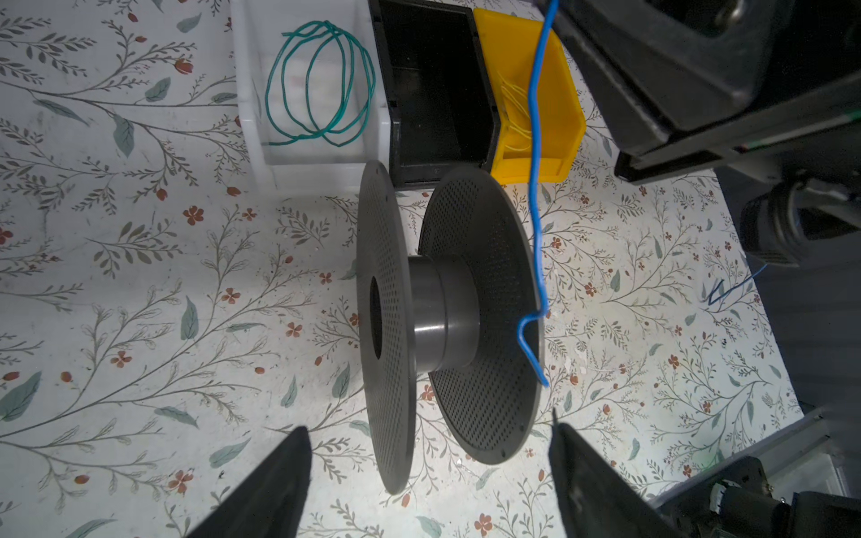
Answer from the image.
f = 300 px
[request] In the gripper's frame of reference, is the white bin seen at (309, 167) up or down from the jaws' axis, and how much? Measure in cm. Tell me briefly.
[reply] Move 4.2 cm up.
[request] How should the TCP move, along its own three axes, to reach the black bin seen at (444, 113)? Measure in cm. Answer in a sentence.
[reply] It's 2.3 cm to the right, 8.1 cm up and 37.6 cm forward in the gripper's frame.
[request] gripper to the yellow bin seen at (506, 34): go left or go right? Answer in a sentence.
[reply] Relative to the gripper, the yellow bin seen at (506, 34) is on the right.
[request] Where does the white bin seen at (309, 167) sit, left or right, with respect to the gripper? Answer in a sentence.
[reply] To line up with the white bin seen at (309, 167), the gripper must shift left.
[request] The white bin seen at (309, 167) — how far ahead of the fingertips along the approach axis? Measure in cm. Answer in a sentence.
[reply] Moving straight along its axis, the tool tip reaches the level of the white bin seen at (309, 167) after 23.0 cm.
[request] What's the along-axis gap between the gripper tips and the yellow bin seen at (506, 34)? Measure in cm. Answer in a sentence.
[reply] The fingertips would draw even with the yellow bin seen at (506, 34) after a forward move of 39.5 cm.
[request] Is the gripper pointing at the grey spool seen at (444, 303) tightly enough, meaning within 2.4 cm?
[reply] yes
